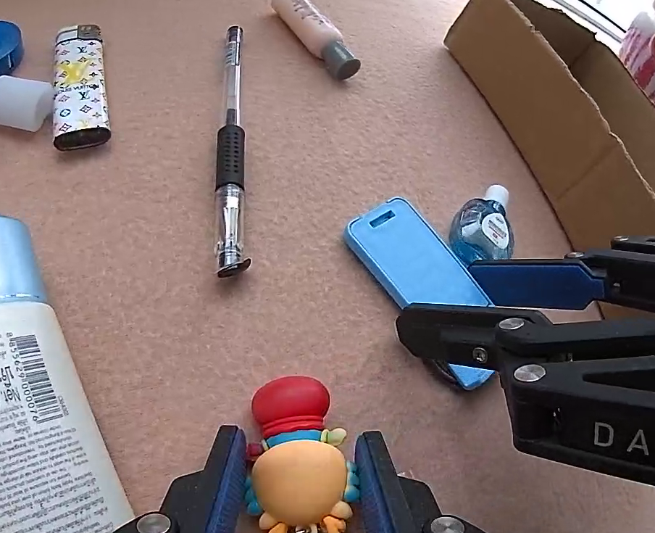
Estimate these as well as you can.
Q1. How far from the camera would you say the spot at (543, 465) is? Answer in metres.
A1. 0.157 m

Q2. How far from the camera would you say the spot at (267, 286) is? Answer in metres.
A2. 0.151 m

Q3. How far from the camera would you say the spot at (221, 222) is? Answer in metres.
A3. 0.148 m

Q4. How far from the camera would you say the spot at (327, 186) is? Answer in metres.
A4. 0.183 m

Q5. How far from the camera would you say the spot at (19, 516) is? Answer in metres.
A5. 0.066 m

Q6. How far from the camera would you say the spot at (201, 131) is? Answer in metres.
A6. 0.175 m

